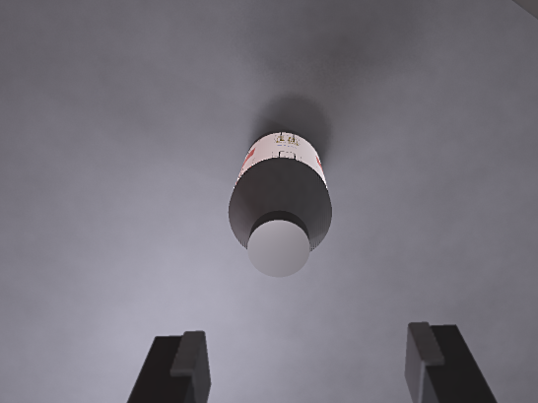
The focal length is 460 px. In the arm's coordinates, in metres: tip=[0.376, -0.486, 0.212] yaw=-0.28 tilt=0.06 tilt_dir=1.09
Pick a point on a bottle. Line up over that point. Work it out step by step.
Bottle: at (280, 203)
Going straight down, the gripper lands at: (298, 201)
Error right in the image ≈ -0.009 m
Error up in the image ≈ 0.000 m
Image right, in the arm's axes = (cos(yaw), sin(yaw)) = (cos(-0.28), sin(-0.28)) = (0.961, -0.276)
Image up, in the arm's axes = (-sin(yaw), cos(yaw)) = (0.276, 0.961)
Move = error right × image right + error up × image up = -0.009 × (0.961, -0.276) + 0.000 × (0.276, 0.961) = (-0.009, 0.002) m
Target = tip + move = (0.376, -0.486) + (-0.009, 0.002) = (0.367, -0.484) m
Distance to move = √((-0.009)² + 0.002²) = 0.009 m
Already lined up (within 0.02 m)? 0.009 < 0.02, so yes
